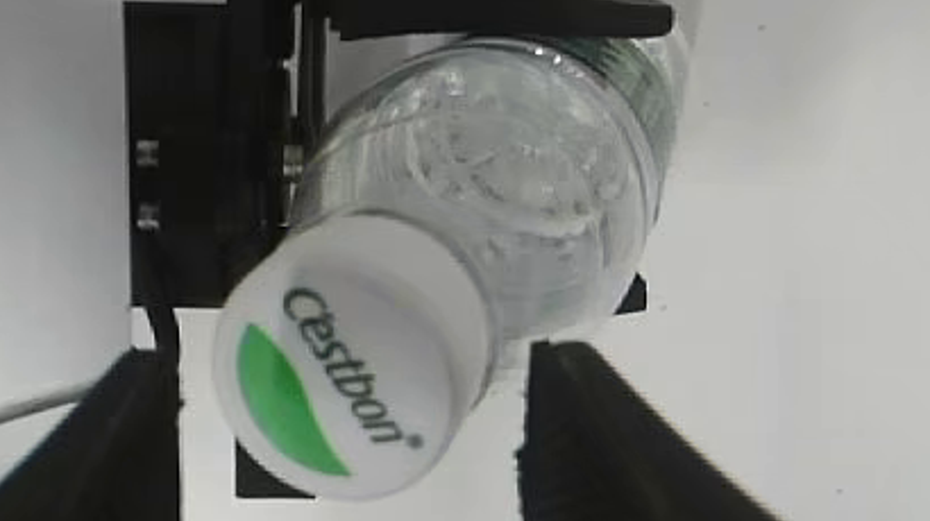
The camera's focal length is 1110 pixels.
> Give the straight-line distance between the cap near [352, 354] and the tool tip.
Close to 8 millimetres.
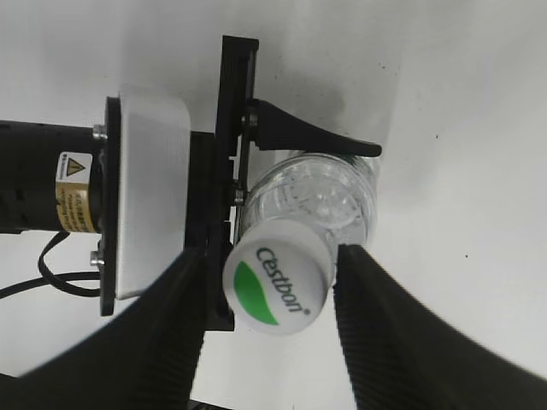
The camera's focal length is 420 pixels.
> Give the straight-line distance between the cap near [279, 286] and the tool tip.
Close to 6 millimetres.
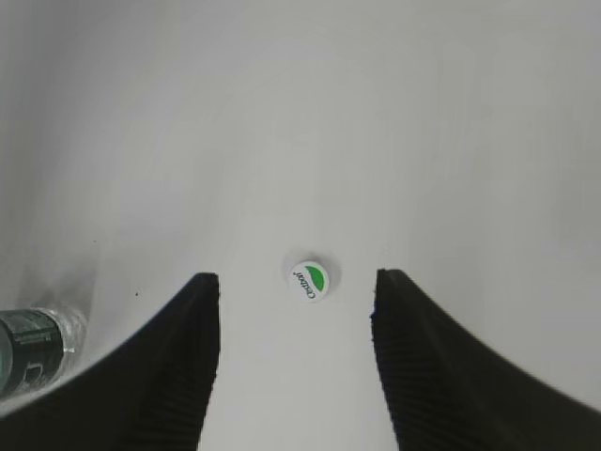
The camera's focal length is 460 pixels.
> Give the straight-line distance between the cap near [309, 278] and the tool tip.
Close to 219 millimetres.
